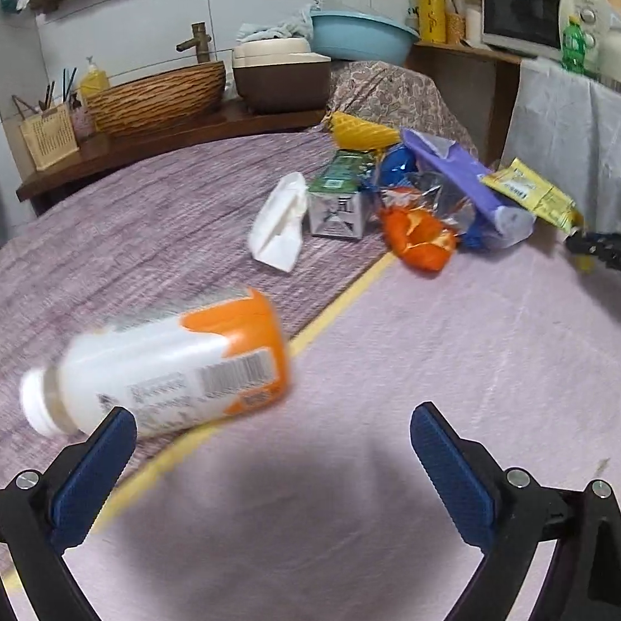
When passing the yellow wrapper located at x=529, y=195 over to the white tissue located at x=277, y=223, does the object travel leftward in the photo?

yes

Could a hand that only just wraps around the wicker basket located at x=160, y=96 manage to wrap around the white tissue located at x=277, y=223?

yes

Could the gripper sweep through the whole right half of the photo and hit the part of the purple bag located at x=463, y=180?

yes

If a tool sweeps the orange label located at x=160, y=371 leftward in the camera image, does the orange label located at x=160, y=371 get closer to the yellow wrapper located at x=529, y=195?

no

